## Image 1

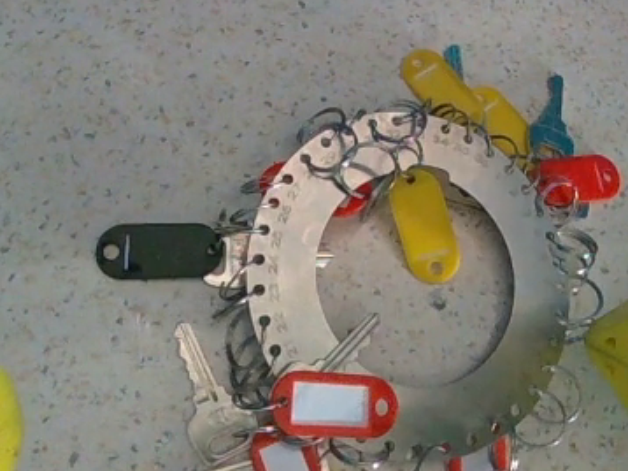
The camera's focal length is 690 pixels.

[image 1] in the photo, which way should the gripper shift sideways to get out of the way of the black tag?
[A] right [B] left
A
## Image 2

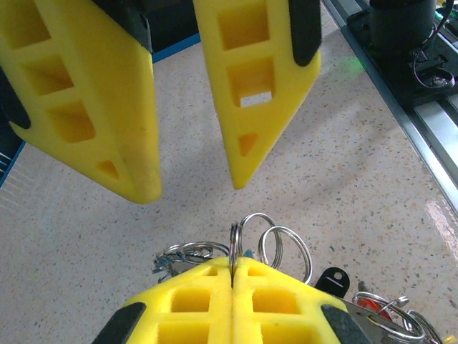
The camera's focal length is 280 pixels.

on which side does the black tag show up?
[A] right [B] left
A
